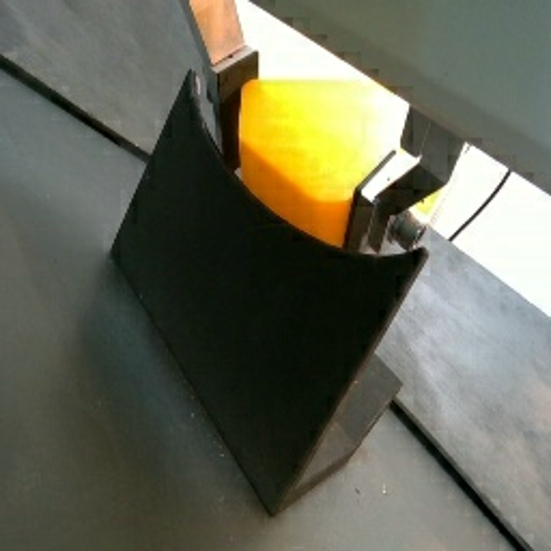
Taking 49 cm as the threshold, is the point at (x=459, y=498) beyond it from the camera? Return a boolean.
False
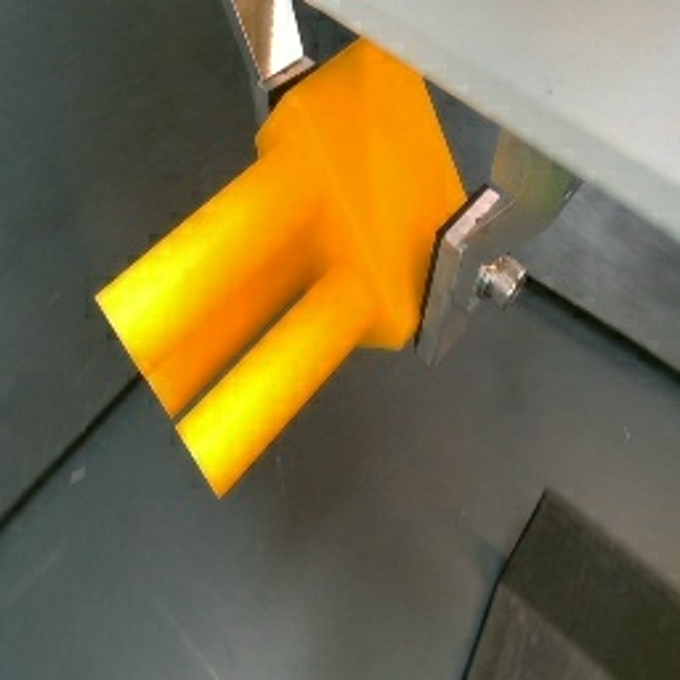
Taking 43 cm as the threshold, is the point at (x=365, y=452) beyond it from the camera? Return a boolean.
False
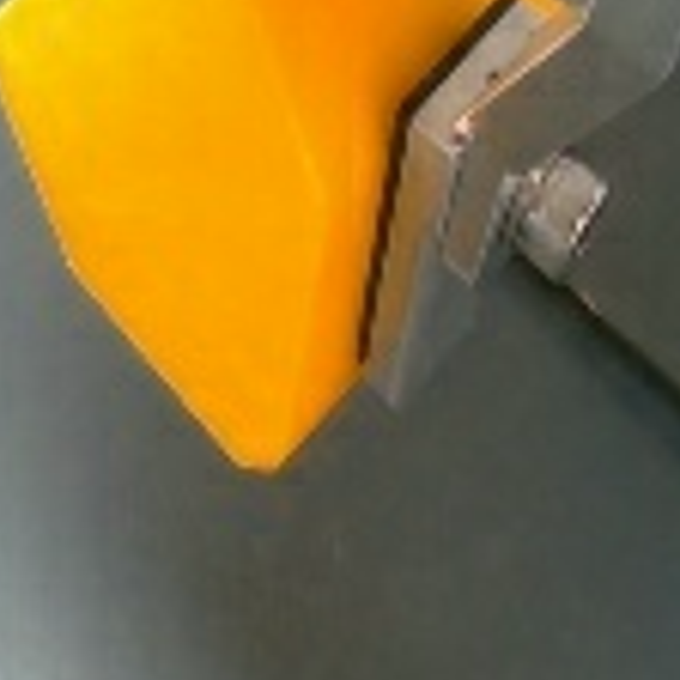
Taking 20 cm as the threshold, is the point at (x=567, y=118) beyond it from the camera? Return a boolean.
False
